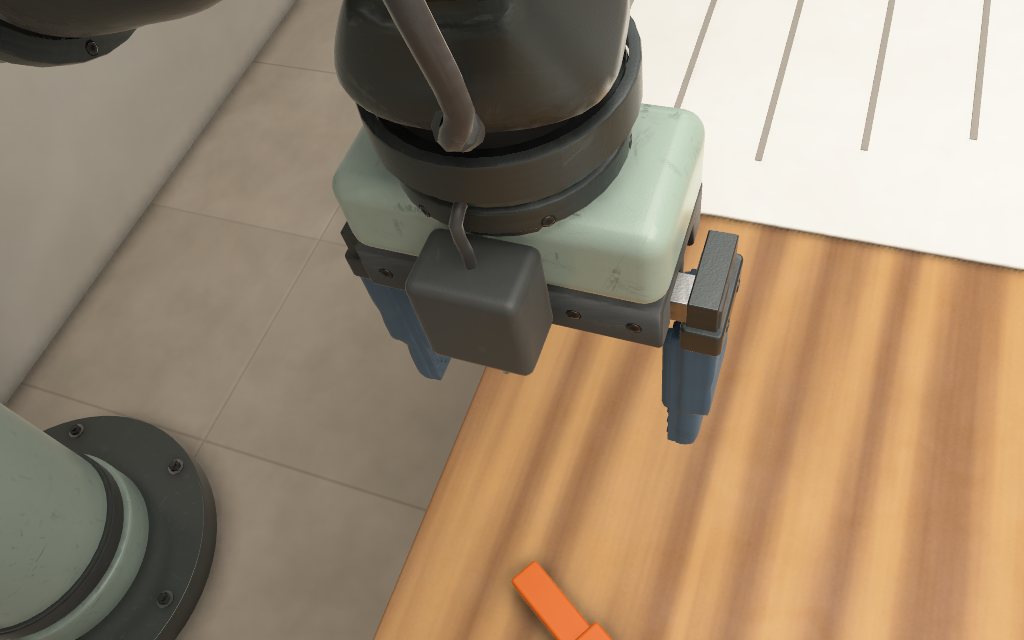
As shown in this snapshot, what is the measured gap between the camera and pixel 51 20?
167 millimetres

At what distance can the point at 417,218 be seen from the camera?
21.8 cm

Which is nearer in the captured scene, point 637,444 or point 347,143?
point 637,444

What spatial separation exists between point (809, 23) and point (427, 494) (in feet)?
2.96

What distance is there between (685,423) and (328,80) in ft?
5.76

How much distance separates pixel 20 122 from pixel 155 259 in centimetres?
34.9

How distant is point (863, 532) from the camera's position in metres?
0.44

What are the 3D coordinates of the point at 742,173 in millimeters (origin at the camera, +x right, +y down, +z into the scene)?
(166, -105, 585)

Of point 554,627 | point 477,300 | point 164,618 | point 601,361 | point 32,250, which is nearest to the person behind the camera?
point 477,300

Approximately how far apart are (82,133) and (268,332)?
52.2cm

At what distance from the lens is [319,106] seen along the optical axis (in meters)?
1.83

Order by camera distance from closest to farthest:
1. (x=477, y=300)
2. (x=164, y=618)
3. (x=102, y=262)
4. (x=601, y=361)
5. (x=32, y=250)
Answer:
(x=477, y=300) < (x=601, y=361) < (x=164, y=618) < (x=32, y=250) < (x=102, y=262)

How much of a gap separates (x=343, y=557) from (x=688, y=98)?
0.92 meters

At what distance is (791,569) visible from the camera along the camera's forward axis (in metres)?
0.44

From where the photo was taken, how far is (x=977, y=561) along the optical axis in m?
0.43

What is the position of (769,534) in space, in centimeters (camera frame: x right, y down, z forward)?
(14.3, 11.9, 45.1)

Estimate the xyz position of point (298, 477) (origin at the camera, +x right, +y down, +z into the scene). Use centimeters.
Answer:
(-35.3, 26.0, 134.4)

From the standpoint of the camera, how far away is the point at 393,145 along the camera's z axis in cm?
18.4

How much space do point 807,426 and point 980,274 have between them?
0.521ft

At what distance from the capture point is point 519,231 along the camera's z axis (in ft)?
0.65

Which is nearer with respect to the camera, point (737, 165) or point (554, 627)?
point (554, 627)

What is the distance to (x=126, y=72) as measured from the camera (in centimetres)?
160.6
